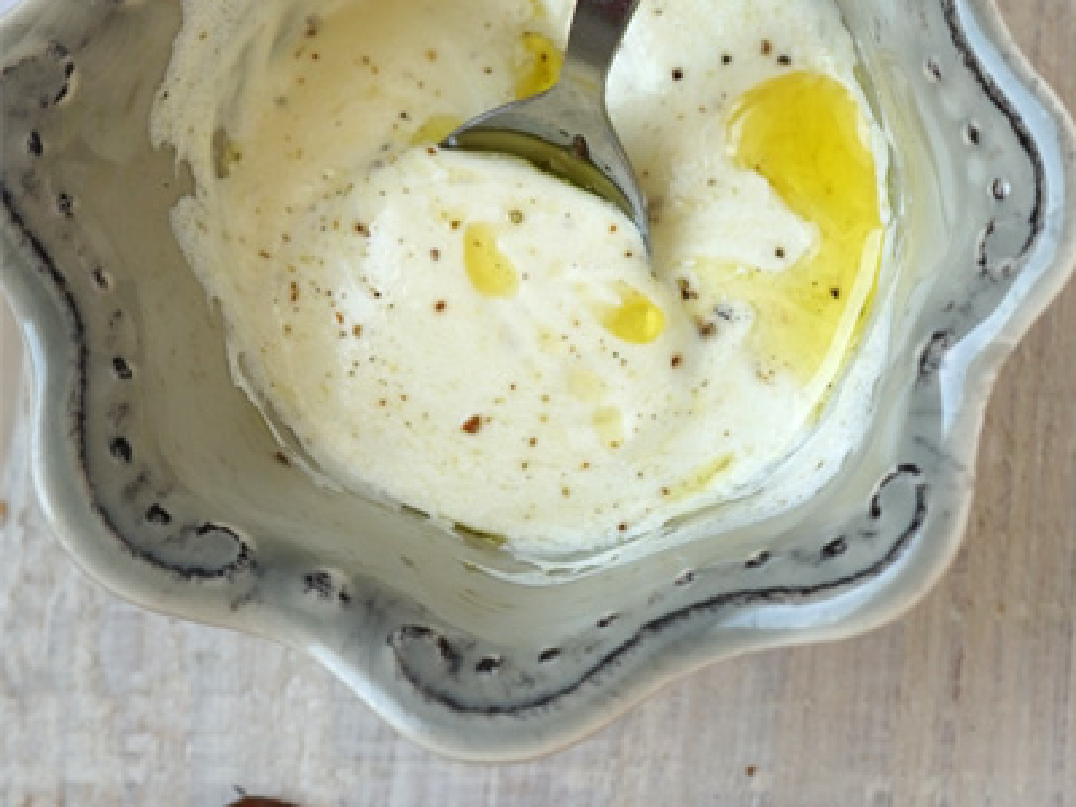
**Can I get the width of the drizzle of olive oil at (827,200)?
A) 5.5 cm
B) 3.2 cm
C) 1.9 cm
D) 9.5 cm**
C) 1.9 cm

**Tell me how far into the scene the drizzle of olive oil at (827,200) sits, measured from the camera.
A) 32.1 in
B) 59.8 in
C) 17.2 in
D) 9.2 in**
C) 17.2 in

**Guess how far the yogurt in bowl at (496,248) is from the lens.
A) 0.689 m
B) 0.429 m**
B) 0.429 m

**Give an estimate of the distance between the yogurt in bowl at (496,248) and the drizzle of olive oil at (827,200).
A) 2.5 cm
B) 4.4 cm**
B) 4.4 cm

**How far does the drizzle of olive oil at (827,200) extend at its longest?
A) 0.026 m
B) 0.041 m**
B) 0.041 m

